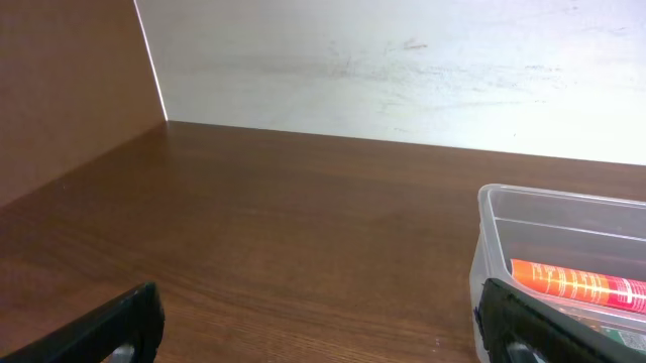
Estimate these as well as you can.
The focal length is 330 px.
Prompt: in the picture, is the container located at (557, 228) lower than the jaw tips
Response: No.

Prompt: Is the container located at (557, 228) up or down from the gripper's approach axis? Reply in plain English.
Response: You'd move down.

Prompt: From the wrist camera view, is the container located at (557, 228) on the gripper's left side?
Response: No.

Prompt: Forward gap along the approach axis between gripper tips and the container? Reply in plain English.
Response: Around 170 mm forward.

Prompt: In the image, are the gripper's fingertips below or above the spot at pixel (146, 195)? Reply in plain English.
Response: The gripper's fingertips appear below the spot at pixel (146, 195) in the image.

